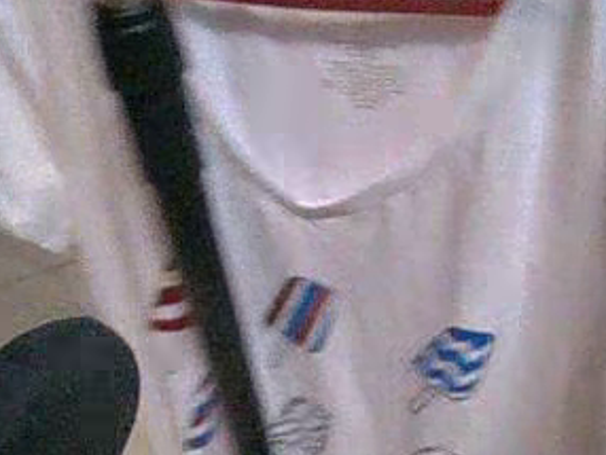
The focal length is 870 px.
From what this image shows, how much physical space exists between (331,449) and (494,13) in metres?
0.299

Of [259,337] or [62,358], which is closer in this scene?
[62,358]

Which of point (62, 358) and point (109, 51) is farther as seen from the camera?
point (109, 51)

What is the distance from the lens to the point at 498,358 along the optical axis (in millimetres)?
425

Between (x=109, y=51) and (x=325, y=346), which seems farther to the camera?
(x=325, y=346)

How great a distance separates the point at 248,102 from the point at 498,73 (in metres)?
0.113

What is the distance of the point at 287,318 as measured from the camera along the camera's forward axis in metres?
0.462

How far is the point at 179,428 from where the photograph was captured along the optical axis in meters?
0.530

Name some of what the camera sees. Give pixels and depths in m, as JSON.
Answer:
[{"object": "shirt", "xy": [488, 216], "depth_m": 0.372}]

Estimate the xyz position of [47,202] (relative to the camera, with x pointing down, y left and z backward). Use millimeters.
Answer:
(-13, 134, -457)

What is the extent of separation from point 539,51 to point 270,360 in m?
0.246

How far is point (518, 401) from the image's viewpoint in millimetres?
442

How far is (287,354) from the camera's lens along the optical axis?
481 millimetres

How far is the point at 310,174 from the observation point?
0.395 metres

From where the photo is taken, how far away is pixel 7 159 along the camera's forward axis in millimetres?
444

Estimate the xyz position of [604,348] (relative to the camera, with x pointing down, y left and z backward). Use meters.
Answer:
(0.057, -0.142, -0.395)

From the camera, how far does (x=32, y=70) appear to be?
40.8cm

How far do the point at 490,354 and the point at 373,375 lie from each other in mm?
71
